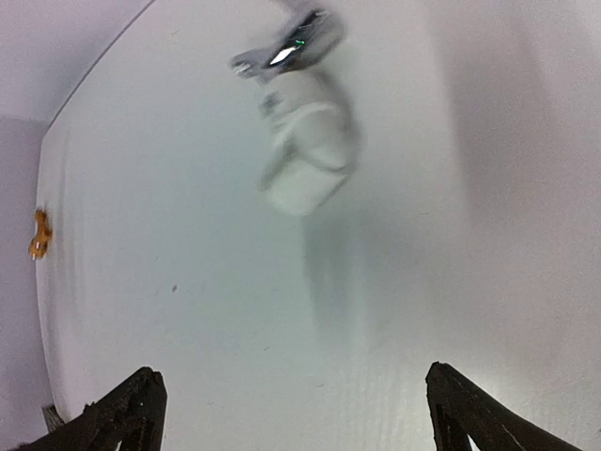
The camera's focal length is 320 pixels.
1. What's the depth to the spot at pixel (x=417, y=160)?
Roughly 14.5 cm.
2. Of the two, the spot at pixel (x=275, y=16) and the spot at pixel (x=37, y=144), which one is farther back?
The spot at pixel (x=37, y=144).
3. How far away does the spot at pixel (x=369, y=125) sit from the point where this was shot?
Roughly 16.0 cm.
